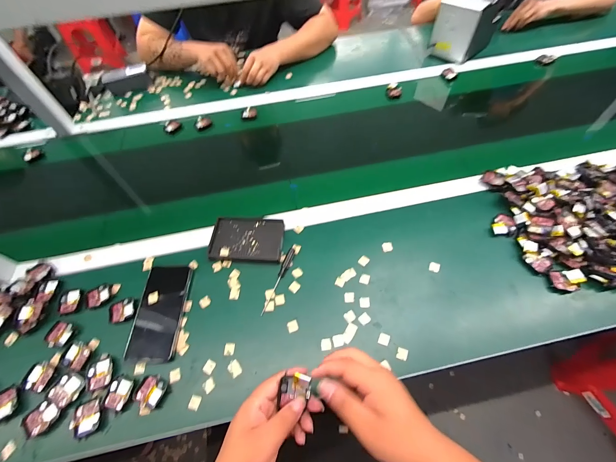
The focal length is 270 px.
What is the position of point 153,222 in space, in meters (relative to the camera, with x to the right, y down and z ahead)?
(-0.550, -0.031, 0.981)

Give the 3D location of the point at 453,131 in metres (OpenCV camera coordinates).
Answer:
(0.652, -0.447, 1.232)

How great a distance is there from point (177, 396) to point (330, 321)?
0.259 m

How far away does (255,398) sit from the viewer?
0.325 metres

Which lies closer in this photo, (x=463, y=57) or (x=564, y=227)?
(x=564, y=227)

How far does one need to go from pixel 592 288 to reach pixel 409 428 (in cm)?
44.3

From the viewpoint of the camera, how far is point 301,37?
0.887 m

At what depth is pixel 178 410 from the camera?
0.405m

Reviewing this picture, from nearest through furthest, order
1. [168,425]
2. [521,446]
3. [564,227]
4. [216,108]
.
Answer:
[168,425] → [564,227] → [216,108] → [521,446]

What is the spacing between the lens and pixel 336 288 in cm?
48.9

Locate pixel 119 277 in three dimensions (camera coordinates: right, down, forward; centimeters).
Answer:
(-36.2, 8.9, 52.8)

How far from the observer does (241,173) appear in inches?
41.93

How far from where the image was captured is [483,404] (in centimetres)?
99.6

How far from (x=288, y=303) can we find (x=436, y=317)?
0.819 ft

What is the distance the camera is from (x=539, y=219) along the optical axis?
1.667 feet

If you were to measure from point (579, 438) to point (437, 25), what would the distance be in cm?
137.6

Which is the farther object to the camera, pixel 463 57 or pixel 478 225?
pixel 463 57

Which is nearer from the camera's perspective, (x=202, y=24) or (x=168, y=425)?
(x=168, y=425)

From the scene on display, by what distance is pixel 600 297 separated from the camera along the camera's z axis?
1.512 ft

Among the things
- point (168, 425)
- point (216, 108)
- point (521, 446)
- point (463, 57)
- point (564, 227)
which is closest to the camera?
point (168, 425)

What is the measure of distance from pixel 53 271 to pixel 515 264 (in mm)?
866

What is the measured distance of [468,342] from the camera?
0.434 metres

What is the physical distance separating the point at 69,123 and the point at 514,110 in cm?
229.0
